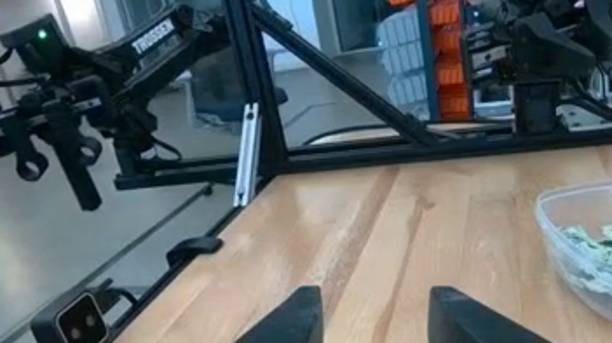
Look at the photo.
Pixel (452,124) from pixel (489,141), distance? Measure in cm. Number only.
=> 10.0
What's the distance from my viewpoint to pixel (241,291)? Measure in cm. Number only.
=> 50.1
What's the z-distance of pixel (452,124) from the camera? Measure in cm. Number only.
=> 79.6
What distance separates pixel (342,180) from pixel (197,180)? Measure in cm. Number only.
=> 23.9
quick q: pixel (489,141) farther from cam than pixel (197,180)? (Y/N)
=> N.
